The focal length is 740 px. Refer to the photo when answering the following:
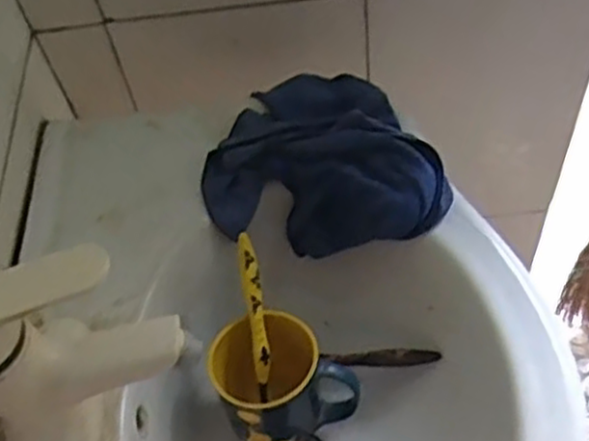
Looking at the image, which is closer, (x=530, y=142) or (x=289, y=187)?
(x=289, y=187)

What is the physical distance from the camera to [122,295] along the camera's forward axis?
59.3 centimetres

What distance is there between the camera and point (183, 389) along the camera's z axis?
25.24 inches

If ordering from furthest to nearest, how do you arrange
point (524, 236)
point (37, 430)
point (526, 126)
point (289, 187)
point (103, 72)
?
point (524, 236)
point (526, 126)
point (103, 72)
point (289, 187)
point (37, 430)

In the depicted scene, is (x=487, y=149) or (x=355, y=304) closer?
(x=355, y=304)

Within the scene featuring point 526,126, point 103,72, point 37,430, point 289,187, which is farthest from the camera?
point 526,126

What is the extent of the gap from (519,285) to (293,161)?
8.26 inches

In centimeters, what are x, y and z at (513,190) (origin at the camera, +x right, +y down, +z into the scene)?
(30.4, -4.2, 102.2)

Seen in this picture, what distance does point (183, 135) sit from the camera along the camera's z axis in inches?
26.87

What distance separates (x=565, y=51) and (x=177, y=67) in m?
0.439

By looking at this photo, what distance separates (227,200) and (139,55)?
0.216 meters

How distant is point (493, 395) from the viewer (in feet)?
1.873

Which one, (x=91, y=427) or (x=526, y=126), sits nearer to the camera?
(x=91, y=427)

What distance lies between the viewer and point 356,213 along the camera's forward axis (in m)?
0.631

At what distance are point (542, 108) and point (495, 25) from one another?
0.573 ft

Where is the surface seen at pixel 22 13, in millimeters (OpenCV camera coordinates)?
(-251, -191, 699)

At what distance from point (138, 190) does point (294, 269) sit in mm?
156

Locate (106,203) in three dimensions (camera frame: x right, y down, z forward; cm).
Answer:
(-16.0, -1.4, 64.2)

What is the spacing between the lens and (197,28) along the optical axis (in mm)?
737

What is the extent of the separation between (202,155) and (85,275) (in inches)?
11.10

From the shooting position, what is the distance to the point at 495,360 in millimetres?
573

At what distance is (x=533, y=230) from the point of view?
1.067m

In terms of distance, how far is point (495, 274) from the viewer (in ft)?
1.946
